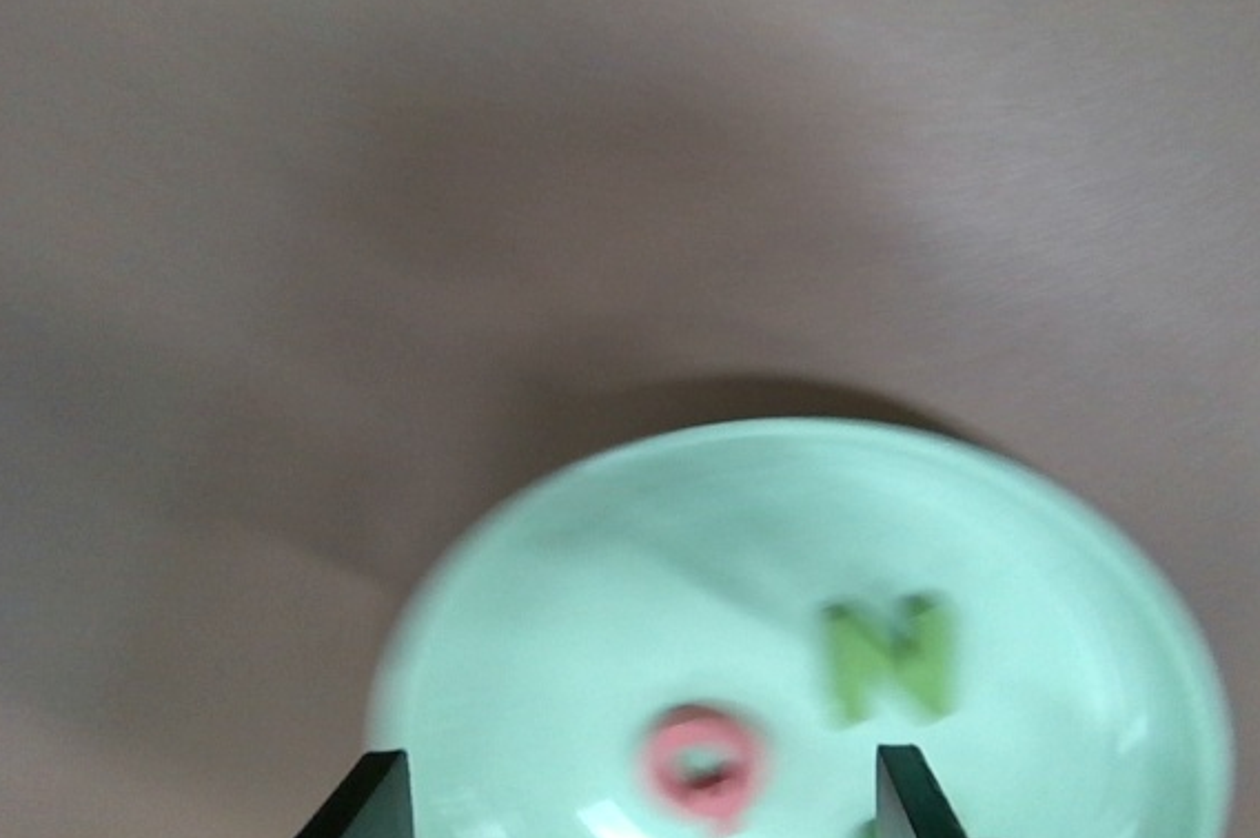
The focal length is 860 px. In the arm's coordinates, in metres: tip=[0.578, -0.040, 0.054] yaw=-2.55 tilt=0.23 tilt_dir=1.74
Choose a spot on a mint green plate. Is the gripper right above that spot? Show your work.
Mint green plate: at (662, 579)
Where the gripper would land: (676, 617)
Gap right in the image ≈ -0.004 m
Gap up in the image ≈ 0.011 m
Image right, in the arm's axes = (cos(yaw), sin(yaw)) = (cos(-2.55), sin(-2.55)) = (-0.830, -0.558)
Image up, in the arm's axes = (-sin(yaw), cos(yaw)) = (0.558, -0.830)
Move = gap right · image right + gap up · image up = -0.004 · (-0.830, -0.558) + 0.011 · (0.558, -0.830) = (0.009, -0.007) m
Target = tip + move = (0.578, -0.040) + (0.009, -0.007) = (0.587, -0.047) m
Distance to move = √(0.009² + (-0.007)²) = 0.011 m
Lined up (within 0.02 m)? 0.011 < 0.02, so yes
